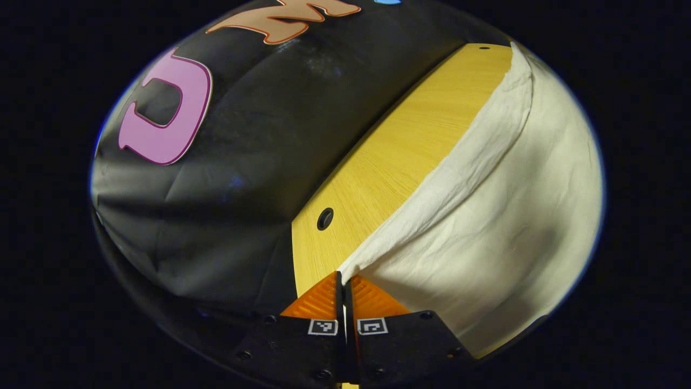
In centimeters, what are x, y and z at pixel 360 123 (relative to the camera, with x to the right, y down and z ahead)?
(3.4, -19.9, 37.0)

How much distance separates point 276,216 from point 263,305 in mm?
383

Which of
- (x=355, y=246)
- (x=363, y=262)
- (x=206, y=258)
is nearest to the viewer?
(x=363, y=262)

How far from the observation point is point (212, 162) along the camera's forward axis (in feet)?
0.903

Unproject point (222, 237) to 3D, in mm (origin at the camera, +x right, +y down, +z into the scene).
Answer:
(-319, 114, 353)

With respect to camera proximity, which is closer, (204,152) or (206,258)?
(204,152)

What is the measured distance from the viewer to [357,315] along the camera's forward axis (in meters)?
0.073

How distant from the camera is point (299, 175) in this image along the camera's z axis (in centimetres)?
39.1

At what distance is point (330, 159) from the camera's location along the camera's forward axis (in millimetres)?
400

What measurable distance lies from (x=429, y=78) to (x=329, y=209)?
470mm

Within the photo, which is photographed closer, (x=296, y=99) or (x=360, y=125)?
(x=296, y=99)

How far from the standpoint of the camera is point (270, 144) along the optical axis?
1.046 ft

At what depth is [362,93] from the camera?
322 mm

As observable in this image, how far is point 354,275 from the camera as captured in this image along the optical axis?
0.124m

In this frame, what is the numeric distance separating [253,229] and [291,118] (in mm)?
317

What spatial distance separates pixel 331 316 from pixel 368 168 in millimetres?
283

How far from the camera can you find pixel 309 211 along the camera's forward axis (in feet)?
1.377

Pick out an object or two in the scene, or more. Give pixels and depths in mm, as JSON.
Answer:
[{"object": "white trousers", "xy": [486, 227], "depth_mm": 115}, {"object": "yellow wooden table", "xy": [399, 146], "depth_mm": 279}]
